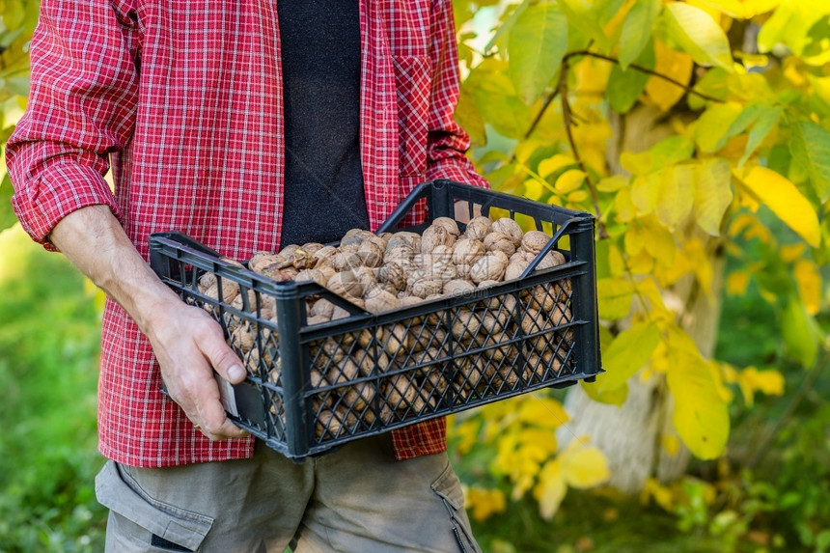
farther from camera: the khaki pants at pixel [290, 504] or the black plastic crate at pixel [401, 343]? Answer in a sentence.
Comparing how far the khaki pants at pixel [290, 504] and the black plastic crate at pixel [401, 343] are from the camera, the farther is the khaki pants.
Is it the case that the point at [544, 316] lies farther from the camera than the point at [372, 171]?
No
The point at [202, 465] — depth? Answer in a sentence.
Measured from the camera, the point at [202, 465] is 1.5 m away.
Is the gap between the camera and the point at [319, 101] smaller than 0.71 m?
No
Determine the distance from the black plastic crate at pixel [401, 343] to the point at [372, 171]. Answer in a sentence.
The direct distance between the black plastic crate at pixel [401, 343] and the point at [372, 171] works out to 0.4 m.
